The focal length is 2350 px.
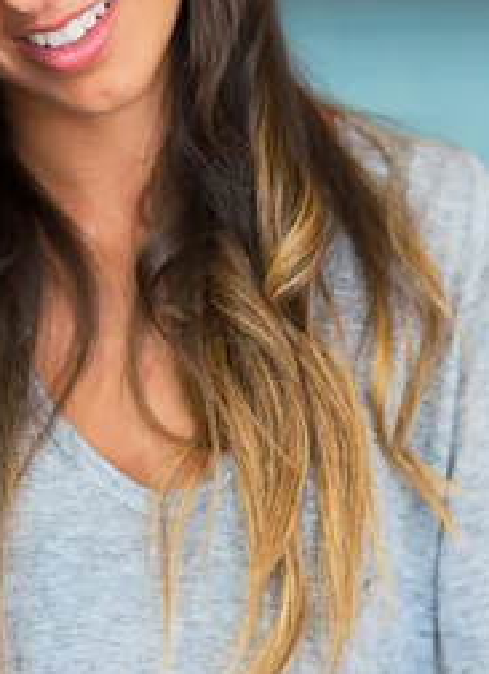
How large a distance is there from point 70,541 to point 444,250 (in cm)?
31

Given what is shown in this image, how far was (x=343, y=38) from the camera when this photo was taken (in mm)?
2800

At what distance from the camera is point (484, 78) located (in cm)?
284

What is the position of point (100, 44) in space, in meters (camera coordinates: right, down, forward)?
(-0.08, -0.17, 1.38)

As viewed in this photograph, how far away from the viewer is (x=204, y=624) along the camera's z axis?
141 centimetres

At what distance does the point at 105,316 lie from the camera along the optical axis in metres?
1.52

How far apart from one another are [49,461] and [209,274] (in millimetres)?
161

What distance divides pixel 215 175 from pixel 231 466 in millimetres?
195

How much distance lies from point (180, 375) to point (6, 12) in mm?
262

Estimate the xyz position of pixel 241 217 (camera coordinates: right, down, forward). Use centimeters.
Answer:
(0, -8, 150)

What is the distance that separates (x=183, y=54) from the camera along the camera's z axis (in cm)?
151

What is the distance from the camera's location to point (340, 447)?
1.44m

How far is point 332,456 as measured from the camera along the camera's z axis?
56.6 inches

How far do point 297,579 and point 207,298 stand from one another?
0.19m

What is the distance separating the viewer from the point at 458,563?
4.75ft

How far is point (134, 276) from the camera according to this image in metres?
1.53

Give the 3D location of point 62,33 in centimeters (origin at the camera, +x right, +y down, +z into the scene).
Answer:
(-11, -18, 137)

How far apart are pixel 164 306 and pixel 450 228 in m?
0.19
